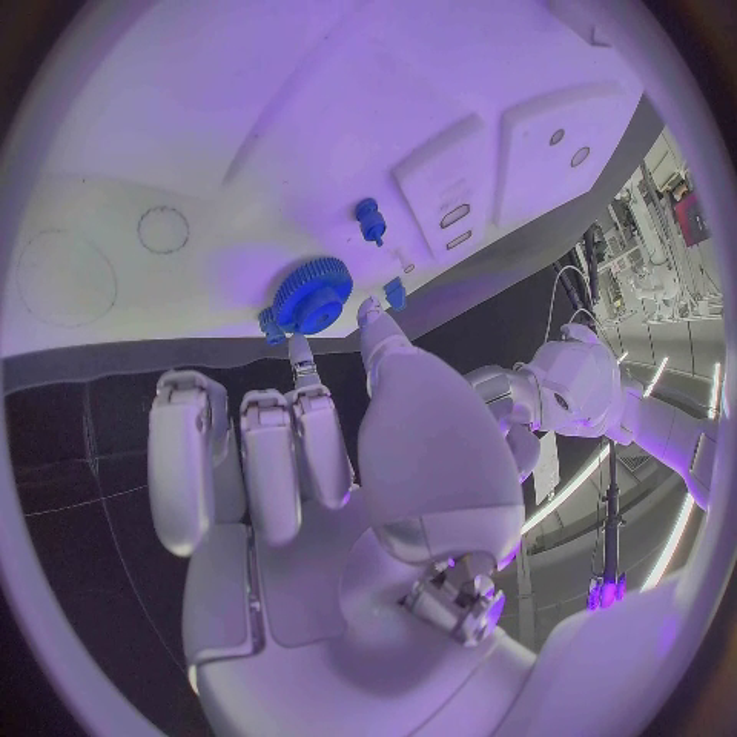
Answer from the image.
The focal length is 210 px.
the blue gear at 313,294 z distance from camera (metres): 0.13
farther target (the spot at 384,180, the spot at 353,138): spot at 384,180
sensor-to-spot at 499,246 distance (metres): 0.21
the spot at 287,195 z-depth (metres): 0.08
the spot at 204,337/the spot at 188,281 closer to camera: spot at 188,281
